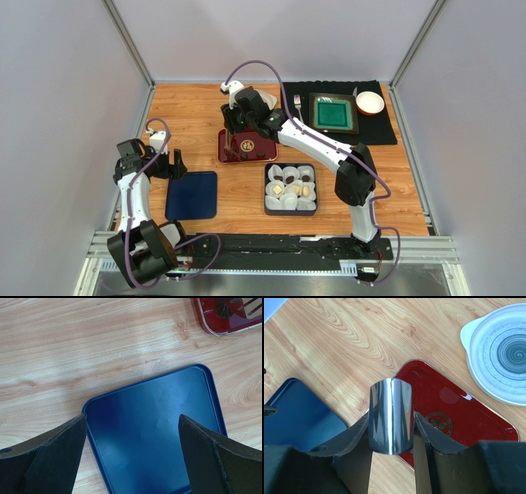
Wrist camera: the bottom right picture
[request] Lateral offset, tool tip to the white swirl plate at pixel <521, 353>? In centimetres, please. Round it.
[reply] 24 cm right, roughly.
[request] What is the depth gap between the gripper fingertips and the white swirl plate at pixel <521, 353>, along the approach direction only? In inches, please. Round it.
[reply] The white swirl plate at pixel <521, 353> is 7 in ahead.
